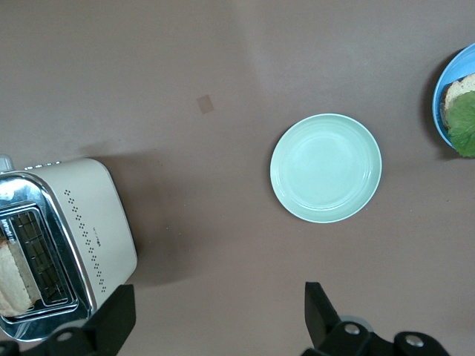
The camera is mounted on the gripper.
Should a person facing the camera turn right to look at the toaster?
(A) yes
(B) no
A
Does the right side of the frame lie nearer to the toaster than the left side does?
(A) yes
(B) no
B
